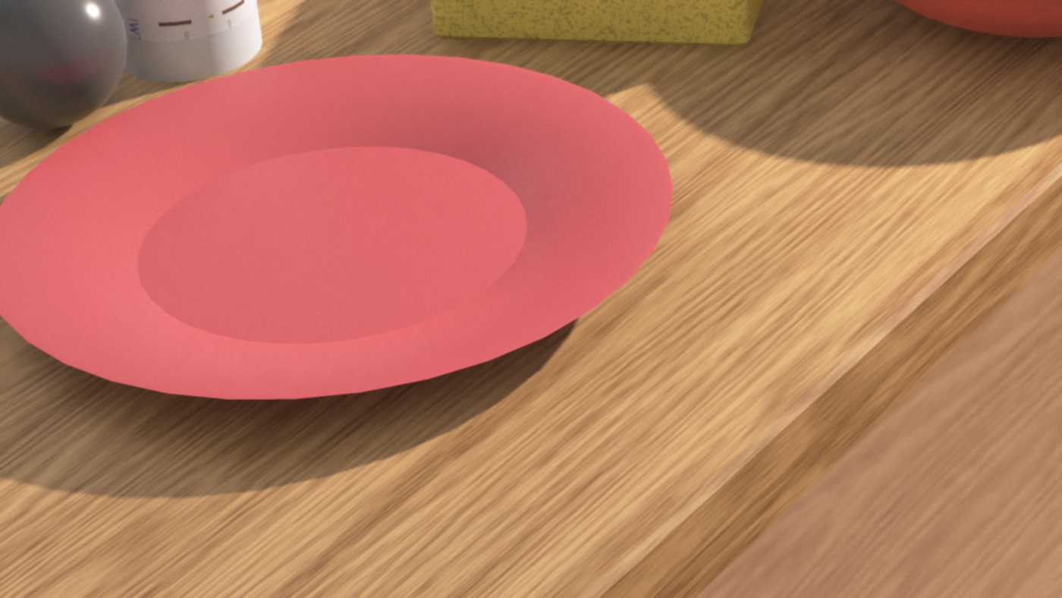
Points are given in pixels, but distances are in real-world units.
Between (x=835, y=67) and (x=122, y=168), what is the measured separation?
0.760 feet

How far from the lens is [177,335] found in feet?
2.512

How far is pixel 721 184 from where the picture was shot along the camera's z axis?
83.1 centimetres

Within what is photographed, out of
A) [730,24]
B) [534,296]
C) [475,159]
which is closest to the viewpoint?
[534,296]

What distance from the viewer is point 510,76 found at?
0.873 metres

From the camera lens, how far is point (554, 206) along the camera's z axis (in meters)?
0.812

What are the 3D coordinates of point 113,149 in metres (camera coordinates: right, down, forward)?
(-0.130, -0.046, 0.855)

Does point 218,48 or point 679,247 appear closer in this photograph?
point 679,247

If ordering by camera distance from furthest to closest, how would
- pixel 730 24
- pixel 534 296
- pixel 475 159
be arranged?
1. pixel 730 24
2. pixel 475 159
3. pixel 534 296

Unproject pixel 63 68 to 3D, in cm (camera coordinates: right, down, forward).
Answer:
(-14.7, -7.3, 86.7)

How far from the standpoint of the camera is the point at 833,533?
5.599 ft

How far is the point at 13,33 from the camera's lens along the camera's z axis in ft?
2.833

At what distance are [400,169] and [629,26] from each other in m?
0.110

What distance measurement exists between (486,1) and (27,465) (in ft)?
0.872

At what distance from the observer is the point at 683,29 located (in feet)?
2.982

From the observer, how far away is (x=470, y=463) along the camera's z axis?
714 mm

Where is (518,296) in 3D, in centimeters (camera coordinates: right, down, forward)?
(-0.3, -0.1, 76.4)

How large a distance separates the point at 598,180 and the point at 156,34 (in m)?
0.181

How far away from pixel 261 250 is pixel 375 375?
0.096m

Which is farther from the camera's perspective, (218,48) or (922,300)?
(218,48)

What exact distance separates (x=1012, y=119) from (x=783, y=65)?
0.083 meters

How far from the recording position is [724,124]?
86.4 centimetres

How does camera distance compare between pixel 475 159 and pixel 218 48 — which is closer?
pixel 475 159
